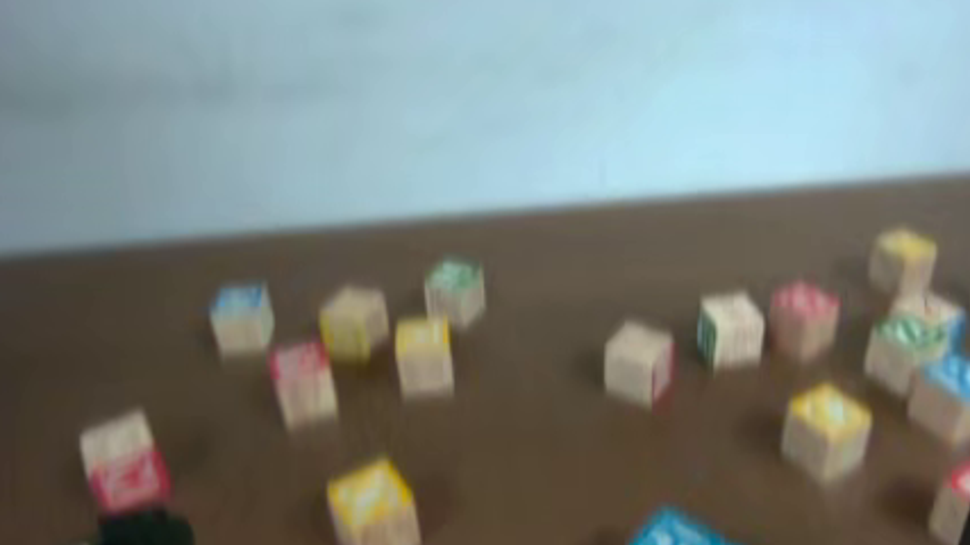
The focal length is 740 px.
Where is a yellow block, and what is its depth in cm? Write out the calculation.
Pixel: (821, 407)
Opposite edges: (799, 395), (861, 429)
Span in pixels = sqrt((861 - 799)^2 + (429 - 395)^2) = 71 px
Actual span ≈ 3.4 cm
Depth = focal length * actual span / span in pixels = 740 * 3.4 / 71 = 35.4 cm
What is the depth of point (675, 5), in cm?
59.0
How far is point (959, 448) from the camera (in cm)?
39.1
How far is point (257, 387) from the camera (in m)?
0.45
